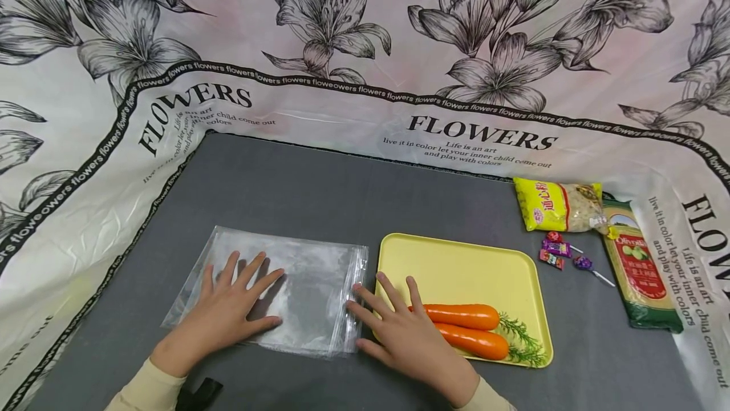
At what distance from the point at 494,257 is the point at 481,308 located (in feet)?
0.396

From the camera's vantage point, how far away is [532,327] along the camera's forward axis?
48.3cm

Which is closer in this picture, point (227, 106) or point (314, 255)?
point (314, 255)

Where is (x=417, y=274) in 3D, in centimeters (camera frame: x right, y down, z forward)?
(10.5, 13.7, 49.9)

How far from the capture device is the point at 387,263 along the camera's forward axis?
51.4 centimetres

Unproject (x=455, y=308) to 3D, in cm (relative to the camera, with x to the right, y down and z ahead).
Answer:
(16.2, 19.0, 46.4)

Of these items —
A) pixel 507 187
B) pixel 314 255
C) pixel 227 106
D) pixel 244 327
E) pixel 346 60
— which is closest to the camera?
pixel 244 327

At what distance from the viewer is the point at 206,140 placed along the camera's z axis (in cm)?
64.5

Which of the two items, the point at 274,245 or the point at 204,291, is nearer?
the point at 204,291

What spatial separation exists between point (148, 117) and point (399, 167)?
1.649ft

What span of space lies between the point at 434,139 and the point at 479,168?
154 millimetres

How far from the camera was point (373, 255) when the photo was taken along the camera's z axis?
53.1 centimetres

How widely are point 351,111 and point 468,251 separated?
0.385 m

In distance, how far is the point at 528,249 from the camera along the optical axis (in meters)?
0.570

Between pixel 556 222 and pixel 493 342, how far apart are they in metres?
0.316

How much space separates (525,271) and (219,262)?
0.572 m

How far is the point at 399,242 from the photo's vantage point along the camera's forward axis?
53.3cm

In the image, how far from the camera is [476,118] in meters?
0.546

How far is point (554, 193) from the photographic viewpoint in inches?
23.63

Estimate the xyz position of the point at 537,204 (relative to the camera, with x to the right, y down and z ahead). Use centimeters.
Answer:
(37.9, -0.4, 58.9)

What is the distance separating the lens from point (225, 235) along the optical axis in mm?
533

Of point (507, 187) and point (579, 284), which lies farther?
point (507, 187)

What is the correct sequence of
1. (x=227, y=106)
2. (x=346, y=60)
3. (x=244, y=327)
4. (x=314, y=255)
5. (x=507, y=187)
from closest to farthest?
1. (x=244, y=327)
2. (x=346, y=60)
3. (x=314, y=255)
4. (x=227, y=106)
5. (x=507, y=187)
